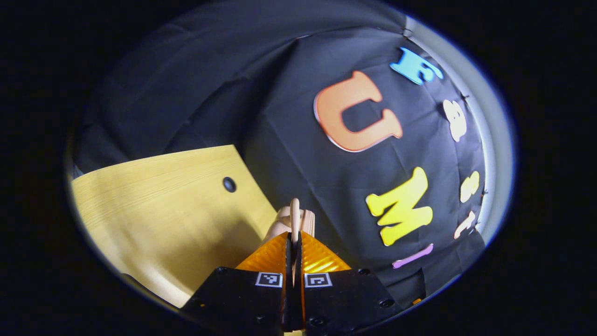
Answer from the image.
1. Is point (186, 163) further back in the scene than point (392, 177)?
no
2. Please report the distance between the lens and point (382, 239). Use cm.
49.6
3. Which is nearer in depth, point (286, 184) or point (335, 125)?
point (335, 125)
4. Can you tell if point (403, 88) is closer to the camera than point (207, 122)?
yes
